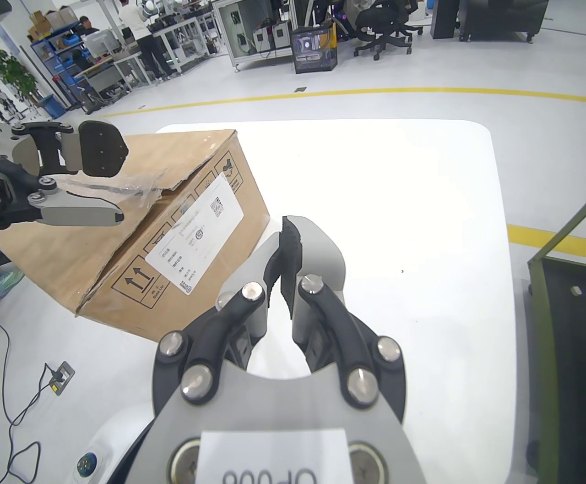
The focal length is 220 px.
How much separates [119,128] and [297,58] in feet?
8.469

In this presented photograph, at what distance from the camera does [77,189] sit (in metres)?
0.267

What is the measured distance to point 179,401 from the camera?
5.5 centimetres

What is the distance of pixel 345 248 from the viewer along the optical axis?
0.319 meters

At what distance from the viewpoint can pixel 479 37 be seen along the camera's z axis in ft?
7.691

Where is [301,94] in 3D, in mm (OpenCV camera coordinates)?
(189, -1450, 2259)

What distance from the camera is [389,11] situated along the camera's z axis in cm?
212.6

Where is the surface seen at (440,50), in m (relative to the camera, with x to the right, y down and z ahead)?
(1.846, -2.142, 2.351)

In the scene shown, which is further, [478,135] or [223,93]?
[223,93]

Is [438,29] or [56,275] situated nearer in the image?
[56,275]

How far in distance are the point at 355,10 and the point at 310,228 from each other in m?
3.548

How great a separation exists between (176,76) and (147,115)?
177.0 centimetres

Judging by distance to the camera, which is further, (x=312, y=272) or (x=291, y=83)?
(x=291, y=83)

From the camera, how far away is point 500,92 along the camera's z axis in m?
1.574

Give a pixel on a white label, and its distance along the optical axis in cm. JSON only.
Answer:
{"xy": [194, 228], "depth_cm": 23.5}

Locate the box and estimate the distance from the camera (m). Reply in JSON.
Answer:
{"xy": [91, 256], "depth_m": 0.182}

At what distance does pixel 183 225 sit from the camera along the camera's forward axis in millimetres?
222

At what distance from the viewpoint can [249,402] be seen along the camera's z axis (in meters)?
0.055

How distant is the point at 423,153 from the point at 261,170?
32.9 centimetres
